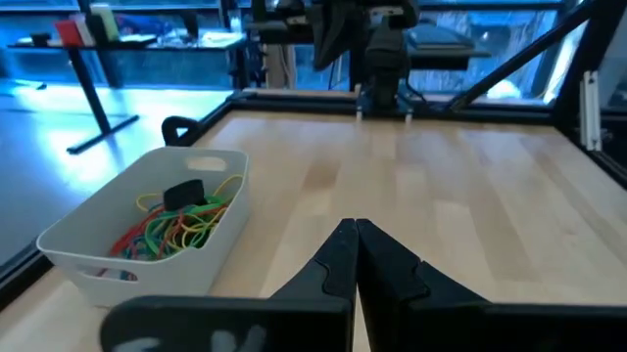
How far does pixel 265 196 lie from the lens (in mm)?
461

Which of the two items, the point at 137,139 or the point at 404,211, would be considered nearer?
the point at 404,211

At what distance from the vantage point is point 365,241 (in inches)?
3.44

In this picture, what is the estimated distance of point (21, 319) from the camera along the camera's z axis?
29.9 cm

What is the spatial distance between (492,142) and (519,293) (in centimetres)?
36.5

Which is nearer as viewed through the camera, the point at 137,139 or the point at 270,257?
the point at 270,257

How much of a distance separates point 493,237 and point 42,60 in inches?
183.74

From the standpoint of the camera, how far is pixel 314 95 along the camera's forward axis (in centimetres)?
82.5

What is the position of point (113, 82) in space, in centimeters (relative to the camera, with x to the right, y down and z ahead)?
(-235.5, -112.5, 363.8)

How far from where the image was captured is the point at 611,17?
21.02 inches

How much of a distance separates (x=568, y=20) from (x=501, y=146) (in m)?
0.247

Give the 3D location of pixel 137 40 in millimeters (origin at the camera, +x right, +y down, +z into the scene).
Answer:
(-1169, -910, 2053)

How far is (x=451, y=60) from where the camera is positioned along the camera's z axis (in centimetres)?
104.6

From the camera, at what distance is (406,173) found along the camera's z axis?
506 millimetres

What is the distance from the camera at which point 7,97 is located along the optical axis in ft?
12.129

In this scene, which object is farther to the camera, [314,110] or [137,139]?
[137,139]

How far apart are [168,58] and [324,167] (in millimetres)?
3519

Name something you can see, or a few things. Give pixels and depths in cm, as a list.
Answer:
- pale bin wall [187, 272]: 27.2 cm
